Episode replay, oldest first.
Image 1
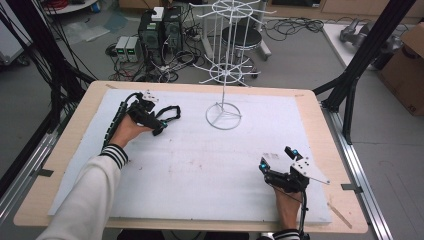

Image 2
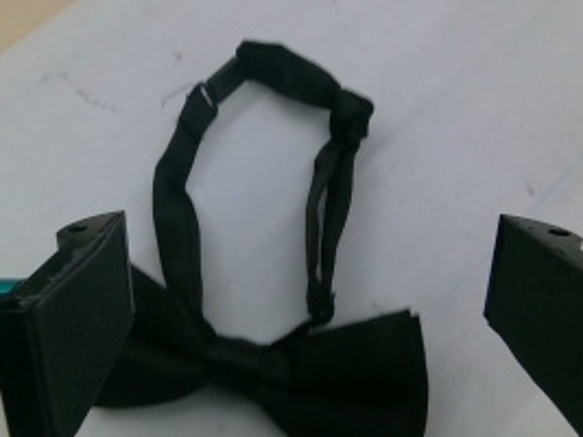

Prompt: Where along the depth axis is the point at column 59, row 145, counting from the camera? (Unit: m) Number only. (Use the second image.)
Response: 0.185

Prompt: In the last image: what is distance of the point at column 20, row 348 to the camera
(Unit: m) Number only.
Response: 0.062

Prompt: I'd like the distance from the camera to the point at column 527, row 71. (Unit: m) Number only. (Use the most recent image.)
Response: 0.182

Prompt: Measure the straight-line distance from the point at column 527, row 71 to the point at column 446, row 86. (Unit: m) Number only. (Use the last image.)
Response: 0.030

